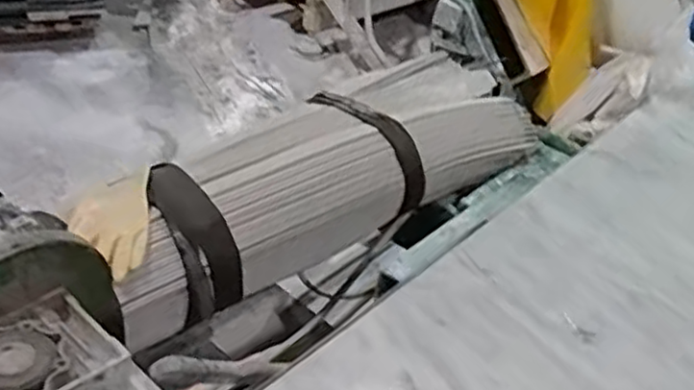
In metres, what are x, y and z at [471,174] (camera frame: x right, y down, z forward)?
(0.228, -0.038, 1.262)

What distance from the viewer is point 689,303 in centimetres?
92.1

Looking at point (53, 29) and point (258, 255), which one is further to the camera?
point (53, 29)

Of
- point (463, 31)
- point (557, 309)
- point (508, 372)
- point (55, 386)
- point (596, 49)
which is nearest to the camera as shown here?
point (55, 386)

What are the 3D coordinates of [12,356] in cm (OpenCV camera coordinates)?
(-30.0, 14.5, 61.7)

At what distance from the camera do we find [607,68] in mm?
1431

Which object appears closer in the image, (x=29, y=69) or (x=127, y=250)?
(x=127, y=250)

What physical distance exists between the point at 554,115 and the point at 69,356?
1140 millimetres

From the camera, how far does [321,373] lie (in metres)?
0.732

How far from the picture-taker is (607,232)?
101.0 centimetres

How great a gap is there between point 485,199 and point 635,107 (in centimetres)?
53.0

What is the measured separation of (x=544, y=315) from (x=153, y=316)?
1.719 ft

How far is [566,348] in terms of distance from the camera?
0.826m

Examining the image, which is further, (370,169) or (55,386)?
(370,169)

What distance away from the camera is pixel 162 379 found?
0.758 metres

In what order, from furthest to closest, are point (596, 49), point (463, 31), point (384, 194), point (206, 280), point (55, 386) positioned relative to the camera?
point (463, 31) > point (596, 49) > point (384, 194) > point (206, 280) > point (55, 386)

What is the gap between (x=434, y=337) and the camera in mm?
804

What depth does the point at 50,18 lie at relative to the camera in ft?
7.820

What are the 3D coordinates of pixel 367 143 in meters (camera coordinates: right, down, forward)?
(0.035, -0.088, 1.181)

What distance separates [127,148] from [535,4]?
1.321m

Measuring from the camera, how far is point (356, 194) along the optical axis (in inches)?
44.59

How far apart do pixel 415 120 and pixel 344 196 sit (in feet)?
0.762

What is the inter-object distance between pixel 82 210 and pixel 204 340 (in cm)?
28.2
